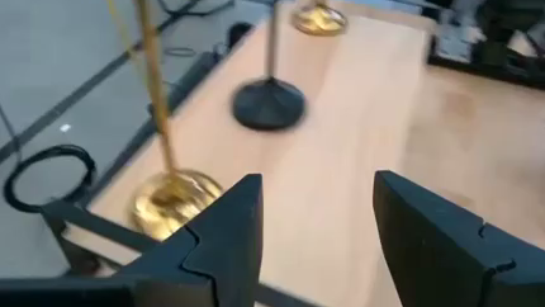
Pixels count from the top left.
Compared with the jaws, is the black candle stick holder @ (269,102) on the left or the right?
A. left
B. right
A. left
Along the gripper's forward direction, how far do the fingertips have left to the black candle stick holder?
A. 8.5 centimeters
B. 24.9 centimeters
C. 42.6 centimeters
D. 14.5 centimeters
B. 24.9 centimeters
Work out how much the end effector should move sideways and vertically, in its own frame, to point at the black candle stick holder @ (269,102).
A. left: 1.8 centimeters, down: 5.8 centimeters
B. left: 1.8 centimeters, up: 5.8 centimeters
A. left: 1.8 centimeters, down: 5.8 centimeters
